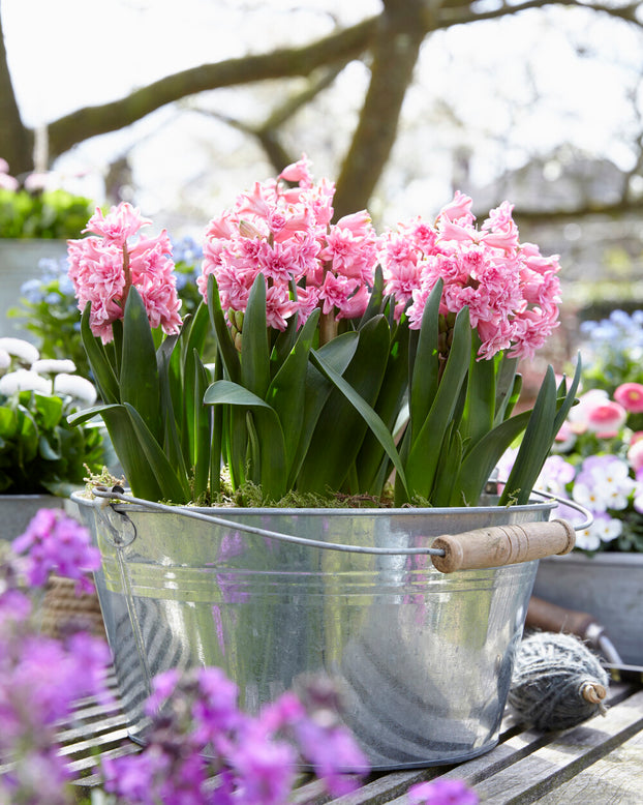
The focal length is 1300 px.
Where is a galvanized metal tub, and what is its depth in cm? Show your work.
Position in the image: (322, 615)
Endpoints: (98, 573), (512, 652)
Apparent span = √((512 - 98)² + (652 - 573)²) = 421 px
Actual span ≈ 29.8 cm
Depth = focal length · actual span / apparent span = 1300 · 29.8 / 421 = 92.0 cm
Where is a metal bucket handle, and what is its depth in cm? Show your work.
Position in the image: (439, 552)
Endpoints: (96, 502), (572, 547)
Apparent span = √((572 - 96)² + (547 - 502)²) = 478 px
Actual span ≈ 33.1 cm
Depth = focal length · actual span / apparent span = 1300 · 33.1 / 478 = 90.0 cm
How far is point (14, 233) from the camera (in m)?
1.953
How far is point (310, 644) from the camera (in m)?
0.911
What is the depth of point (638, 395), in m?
1.744
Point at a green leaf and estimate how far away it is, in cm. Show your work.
Position in the image: (439, 413)
Endpoints: (410, 498), (466, 307)
Apparent span = √((466 - 410)² + (498 - 307)²) = 199 px
Actual span ≈ 14.4 cm
Depth = focal length · actual span / apparent span = 1300 · 14.4 / 199 = 94.1 cm
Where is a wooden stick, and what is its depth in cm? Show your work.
Position in the image: (502, 545)
Endpoints: (432, 557), (575, 534)
Apparent span = √((575 - 432)² + (557 - 534)²) = 145 px
Actual span ≈ 10.0 cm
Depth = focal length · actual span / apparent span = 1300 · 10.0 / 145 = 89.7 cm
